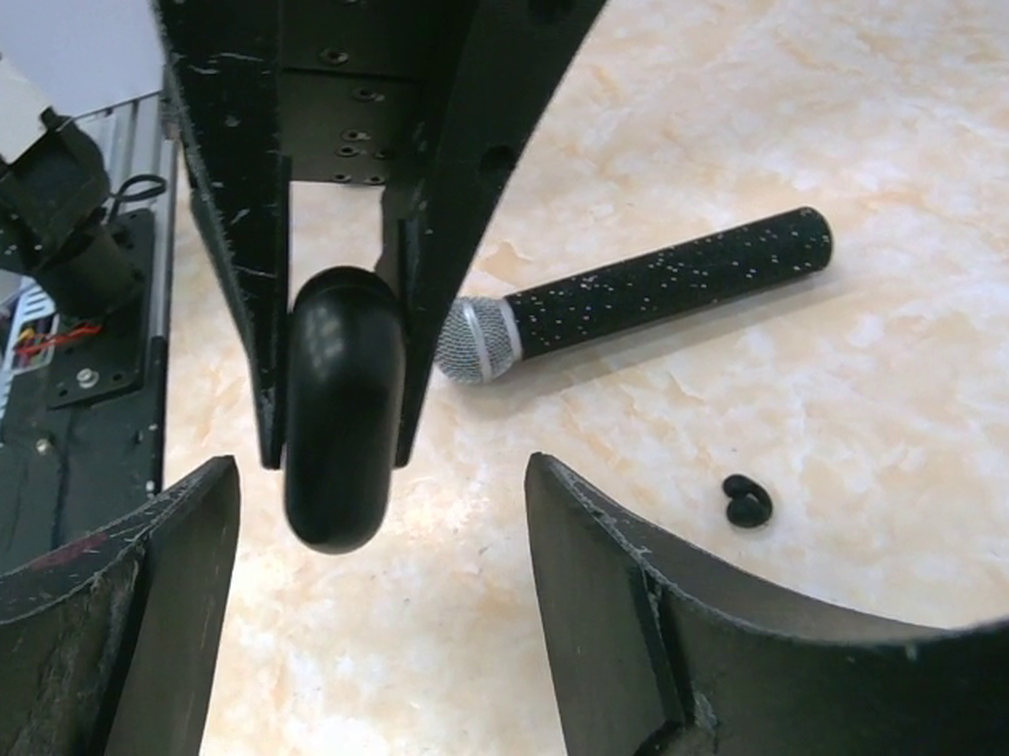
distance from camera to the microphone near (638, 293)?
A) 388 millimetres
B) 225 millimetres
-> A)
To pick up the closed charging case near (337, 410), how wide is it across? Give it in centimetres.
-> 2.4 centimetres
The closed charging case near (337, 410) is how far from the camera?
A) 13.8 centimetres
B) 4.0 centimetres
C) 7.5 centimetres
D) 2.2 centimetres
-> A)
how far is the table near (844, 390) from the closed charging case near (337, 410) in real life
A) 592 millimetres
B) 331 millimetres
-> B)
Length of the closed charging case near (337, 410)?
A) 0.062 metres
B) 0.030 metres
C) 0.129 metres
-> A)
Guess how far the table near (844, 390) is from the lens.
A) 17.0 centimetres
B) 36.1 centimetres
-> B)
